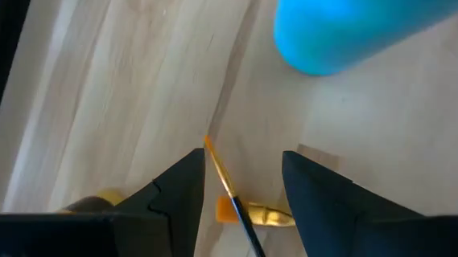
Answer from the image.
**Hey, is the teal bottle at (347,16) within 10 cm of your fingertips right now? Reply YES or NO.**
YES

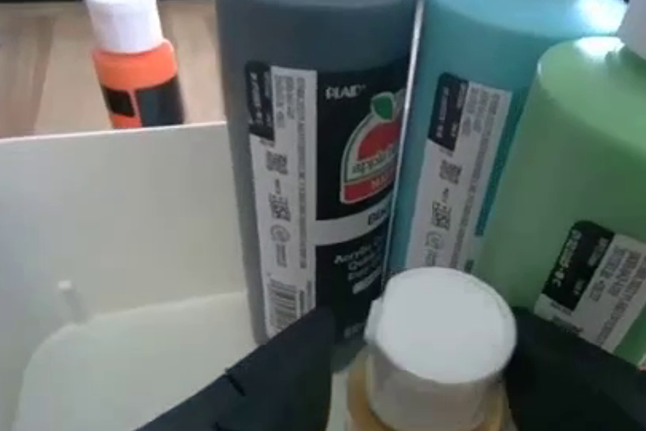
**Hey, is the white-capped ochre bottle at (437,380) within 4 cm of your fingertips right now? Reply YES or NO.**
YES

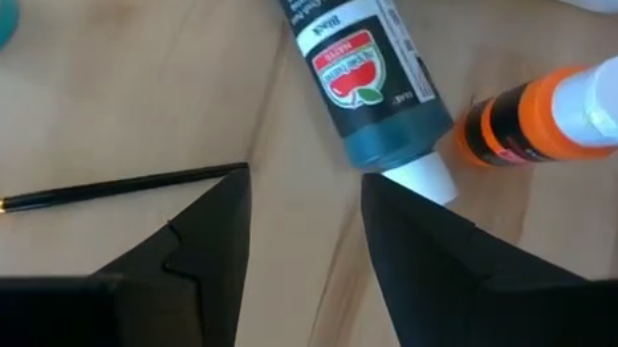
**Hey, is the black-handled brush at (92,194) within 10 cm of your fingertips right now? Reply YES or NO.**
NO

